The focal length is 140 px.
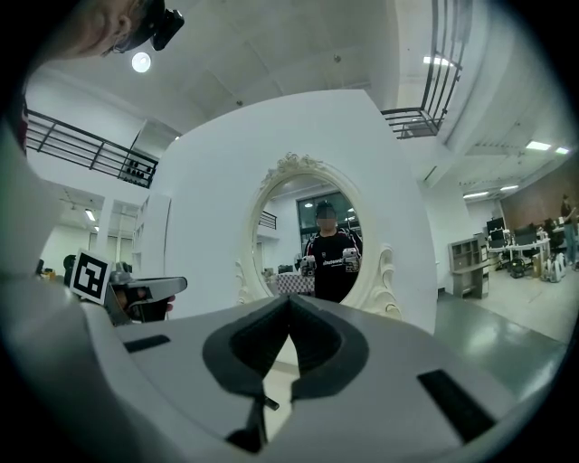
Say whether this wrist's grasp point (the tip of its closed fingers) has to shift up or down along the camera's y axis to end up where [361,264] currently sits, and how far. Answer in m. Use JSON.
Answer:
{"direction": "down", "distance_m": 0.055}

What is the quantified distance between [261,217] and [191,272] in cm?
67.4

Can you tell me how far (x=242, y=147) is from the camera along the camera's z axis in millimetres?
756

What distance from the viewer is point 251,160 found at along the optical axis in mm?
693

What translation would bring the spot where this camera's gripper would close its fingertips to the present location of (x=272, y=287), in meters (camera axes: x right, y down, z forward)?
(-0.067, 0.196, 0.456)

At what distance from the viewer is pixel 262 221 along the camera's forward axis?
2.082ft

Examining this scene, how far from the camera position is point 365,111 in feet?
1.60

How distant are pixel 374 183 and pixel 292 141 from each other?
423 millimetres

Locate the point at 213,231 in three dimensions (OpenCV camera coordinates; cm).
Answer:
(-45.3, 1.3, 74.2)

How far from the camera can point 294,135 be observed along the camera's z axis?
601mm

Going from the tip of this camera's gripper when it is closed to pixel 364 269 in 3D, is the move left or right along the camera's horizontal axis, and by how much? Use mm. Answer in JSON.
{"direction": "right", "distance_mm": 233}

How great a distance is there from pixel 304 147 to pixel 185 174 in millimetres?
1333

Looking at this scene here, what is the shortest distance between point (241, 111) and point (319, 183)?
1074mm

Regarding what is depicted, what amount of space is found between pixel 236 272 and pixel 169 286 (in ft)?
1.45

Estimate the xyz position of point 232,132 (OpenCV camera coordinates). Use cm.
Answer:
(-43.7, -74.9, 87.2)

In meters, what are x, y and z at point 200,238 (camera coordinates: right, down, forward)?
(-0.586, 0.056, 0.799)

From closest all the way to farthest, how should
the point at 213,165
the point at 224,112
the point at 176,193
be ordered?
the point at 213,165, the point at 176,193, the point at 224,112

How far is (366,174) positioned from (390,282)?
1.241 feet

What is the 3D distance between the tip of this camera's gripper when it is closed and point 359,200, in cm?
42.0

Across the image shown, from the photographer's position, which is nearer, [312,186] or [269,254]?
[312,186]

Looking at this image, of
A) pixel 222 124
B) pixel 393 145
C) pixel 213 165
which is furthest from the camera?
pixel 222 124

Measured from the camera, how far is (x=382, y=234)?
0.40 meters

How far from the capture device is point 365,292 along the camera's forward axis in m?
0.36

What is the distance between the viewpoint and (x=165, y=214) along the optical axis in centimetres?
120.9

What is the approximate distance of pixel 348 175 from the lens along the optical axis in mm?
464

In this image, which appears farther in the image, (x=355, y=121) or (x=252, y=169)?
(x=252, y=169)

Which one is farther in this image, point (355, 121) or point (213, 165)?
point (213, 165)
